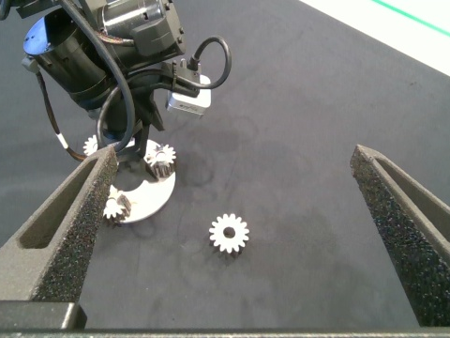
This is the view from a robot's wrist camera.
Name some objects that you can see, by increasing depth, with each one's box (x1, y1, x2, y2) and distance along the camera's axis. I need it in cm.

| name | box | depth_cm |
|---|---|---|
| white plastic gear | [103, 186, 131, 223] | 40.3 |
| white plastic gear | [209, 214, 249, 254] | 40.7 |
| white plastic gear | [83, 135, 98, 156] | 43.7 |
| white plastic gear | [144, 145, 176, 178] | 43.7 |

